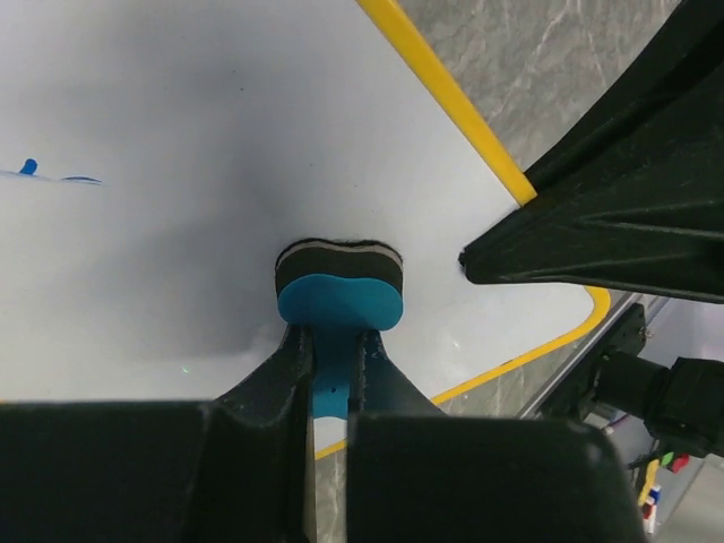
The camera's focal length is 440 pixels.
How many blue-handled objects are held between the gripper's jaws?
Just one
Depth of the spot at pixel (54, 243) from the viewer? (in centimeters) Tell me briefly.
The depth of the spot at pixel (54, 243) is 12.0 centimetres.
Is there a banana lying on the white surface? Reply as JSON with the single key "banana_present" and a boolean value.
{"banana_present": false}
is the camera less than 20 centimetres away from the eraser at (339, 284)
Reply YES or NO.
YES
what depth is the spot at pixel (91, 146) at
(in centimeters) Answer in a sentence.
Looking through the camera, the spot at pixel (91, 146) is about 10.3 centimetres away.
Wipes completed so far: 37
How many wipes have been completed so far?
37 wipes
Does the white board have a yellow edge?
Yes, the white board is edged in yellow.
